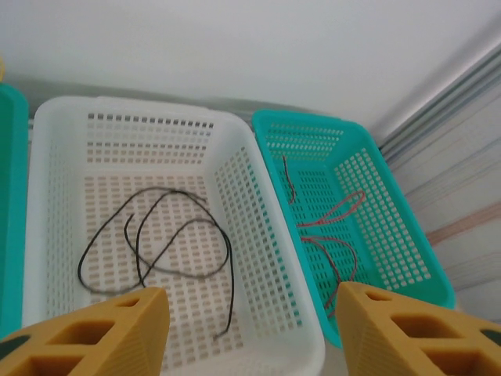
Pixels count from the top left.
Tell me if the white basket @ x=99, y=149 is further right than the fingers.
No
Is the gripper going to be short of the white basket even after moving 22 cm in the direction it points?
Yes
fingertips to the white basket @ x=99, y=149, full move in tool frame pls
Left by 19.7 cm, then down by 5.9 cm, then forward by 30.8 cm
